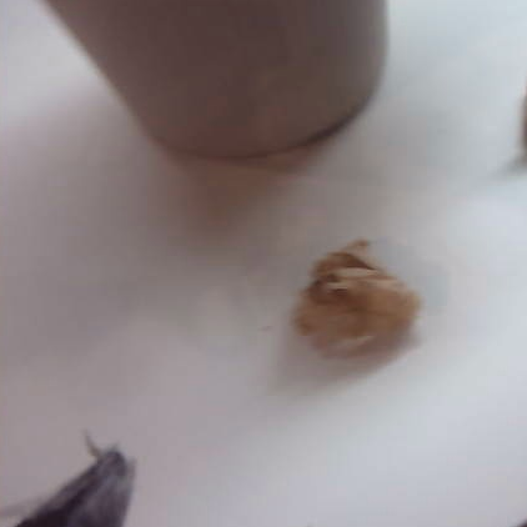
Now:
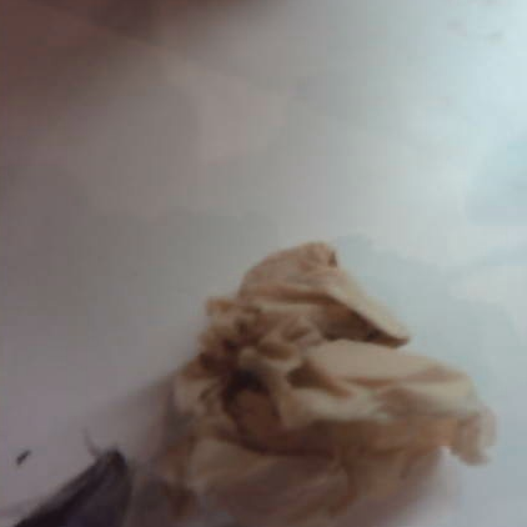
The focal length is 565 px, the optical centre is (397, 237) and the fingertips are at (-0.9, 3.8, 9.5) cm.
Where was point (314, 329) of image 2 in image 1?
[340, 264]
